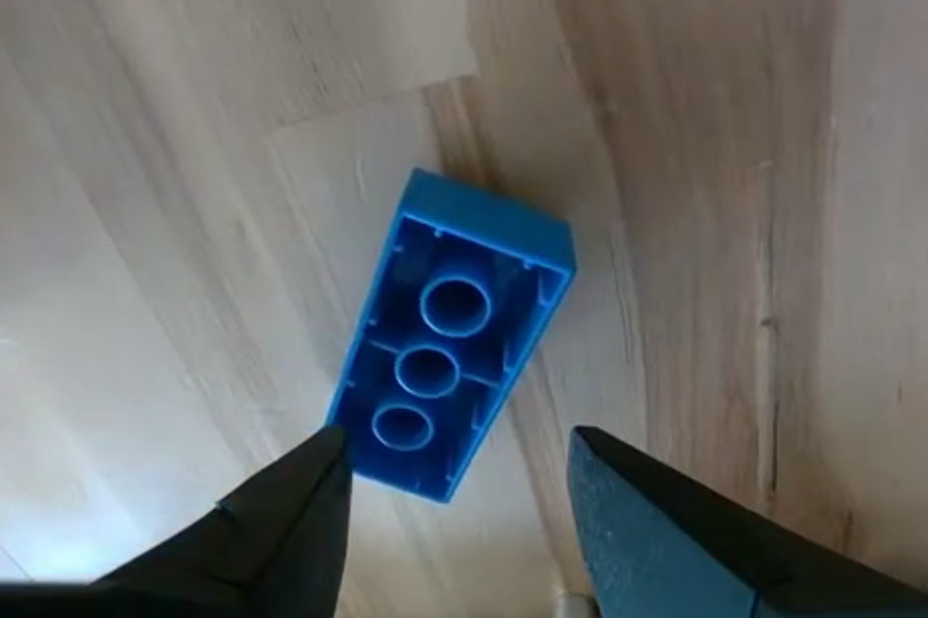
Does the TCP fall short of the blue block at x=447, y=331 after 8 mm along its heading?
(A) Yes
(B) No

(A) Yes

